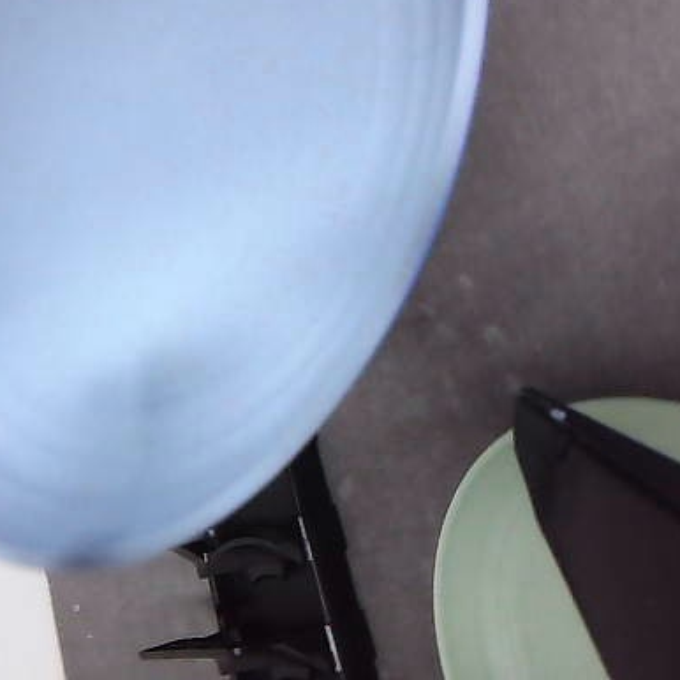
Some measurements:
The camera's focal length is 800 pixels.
Q1. If this photo were placed immediately to the right of another photo, would the green plate at (490, 592) be closer to the join than to this photo's outer edge?
A1. No.

Q2. After a vertical flip of this frame, where would the green plate at (490, 592) appear: left or right?
A2. Right.

